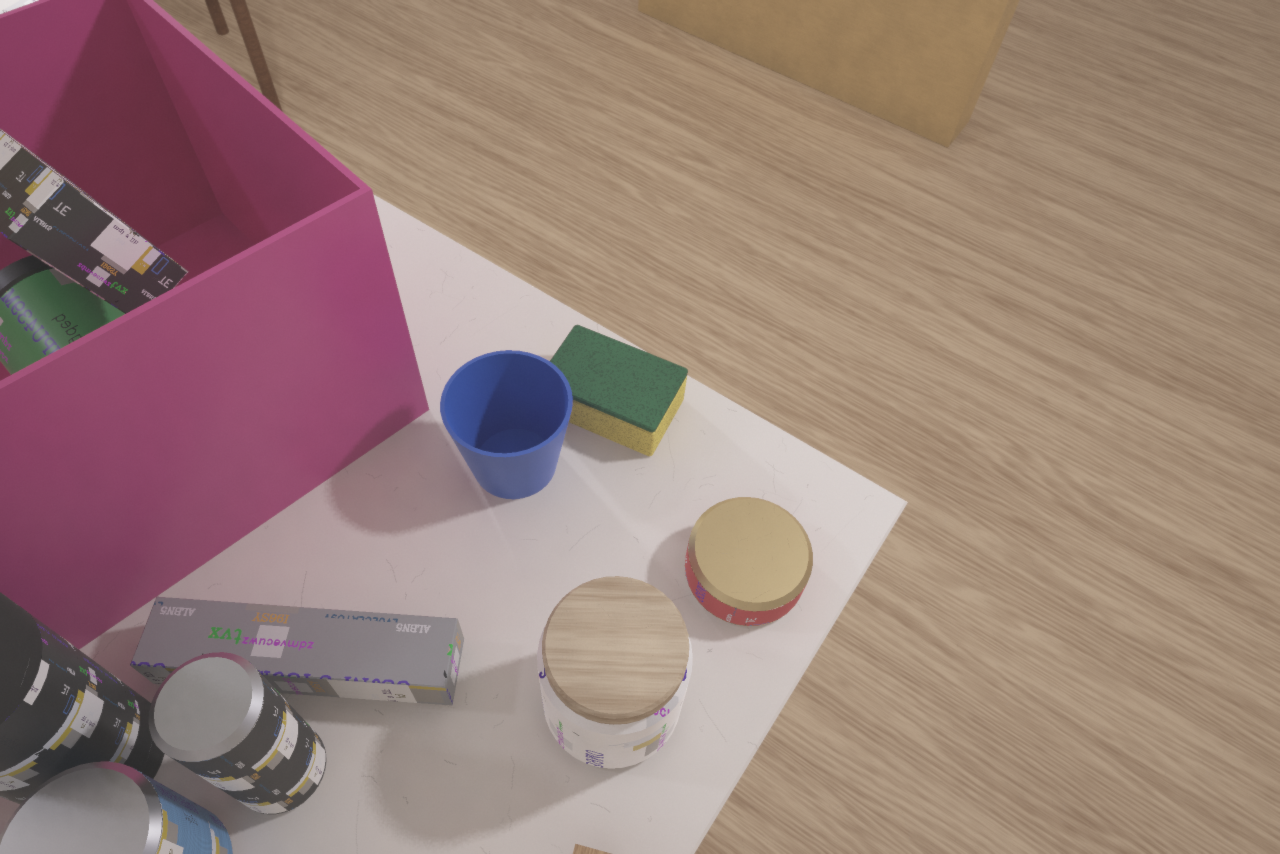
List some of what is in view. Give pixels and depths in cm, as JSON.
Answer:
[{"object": "jar", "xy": [614, 671], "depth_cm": 47.8}, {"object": "box", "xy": [310, 648], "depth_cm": 54.3}]

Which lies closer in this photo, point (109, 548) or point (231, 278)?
point (231, 278)

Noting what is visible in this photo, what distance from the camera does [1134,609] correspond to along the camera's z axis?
1.365m

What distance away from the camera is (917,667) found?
1.297 metres

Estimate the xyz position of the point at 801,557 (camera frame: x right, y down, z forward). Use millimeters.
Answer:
(108, 88, 595)

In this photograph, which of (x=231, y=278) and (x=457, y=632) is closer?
(x=231, y=278)

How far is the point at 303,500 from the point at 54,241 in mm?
246

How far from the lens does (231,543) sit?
2.025 feet

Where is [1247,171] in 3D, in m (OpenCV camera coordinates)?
(1.354, -0.569, 1.974)

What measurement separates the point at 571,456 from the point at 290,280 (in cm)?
24.6

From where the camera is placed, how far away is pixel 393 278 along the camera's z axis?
568 mm

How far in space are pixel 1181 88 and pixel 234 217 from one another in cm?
224.3

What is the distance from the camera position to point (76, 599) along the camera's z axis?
0.543 meters

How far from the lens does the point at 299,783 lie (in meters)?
0.503

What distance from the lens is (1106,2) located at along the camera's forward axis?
234.0 centimetres

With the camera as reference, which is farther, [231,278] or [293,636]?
[293,636]

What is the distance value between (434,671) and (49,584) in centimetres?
22.9

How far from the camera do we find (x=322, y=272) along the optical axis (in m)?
0.521
